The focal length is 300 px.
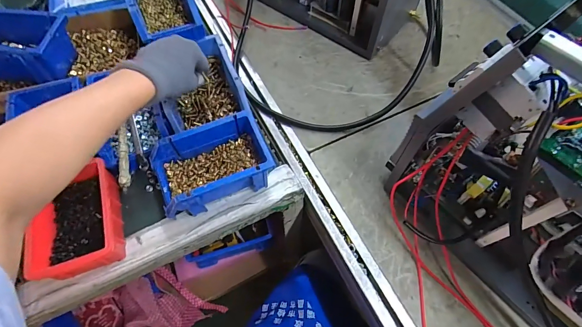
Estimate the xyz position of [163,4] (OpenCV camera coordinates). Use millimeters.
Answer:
(-232, -292, 566)

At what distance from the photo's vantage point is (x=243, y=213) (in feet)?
1.479

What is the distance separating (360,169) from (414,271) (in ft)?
0.593

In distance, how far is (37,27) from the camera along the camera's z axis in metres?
0.523

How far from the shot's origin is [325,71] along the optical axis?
629 millimetres

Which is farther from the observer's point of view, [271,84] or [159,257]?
[271,84]

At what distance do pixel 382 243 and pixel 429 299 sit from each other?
0.311 feet

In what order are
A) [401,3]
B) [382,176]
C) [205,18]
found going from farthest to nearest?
[205,18], [401,3], [382,176]

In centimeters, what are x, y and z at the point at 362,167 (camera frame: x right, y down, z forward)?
(12.5, 0.7, 52.3)

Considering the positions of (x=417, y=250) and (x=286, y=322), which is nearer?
(x=417, y=250)

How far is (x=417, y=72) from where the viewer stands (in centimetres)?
53.5

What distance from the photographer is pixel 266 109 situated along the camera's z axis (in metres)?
0.590

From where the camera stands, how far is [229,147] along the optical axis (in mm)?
479

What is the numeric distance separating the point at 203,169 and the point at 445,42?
0.611m

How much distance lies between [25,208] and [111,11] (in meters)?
0.513

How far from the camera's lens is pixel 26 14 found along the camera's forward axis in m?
0.509

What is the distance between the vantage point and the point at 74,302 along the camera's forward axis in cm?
40.7

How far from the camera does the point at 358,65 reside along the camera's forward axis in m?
0.644

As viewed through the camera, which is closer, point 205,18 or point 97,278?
point 97,278

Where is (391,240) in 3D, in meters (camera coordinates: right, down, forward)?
(0.155, 0.118, 0.460)

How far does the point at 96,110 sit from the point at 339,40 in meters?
0.539

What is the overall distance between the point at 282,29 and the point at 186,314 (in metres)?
0.677

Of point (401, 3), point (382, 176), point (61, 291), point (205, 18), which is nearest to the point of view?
point (61, 291)
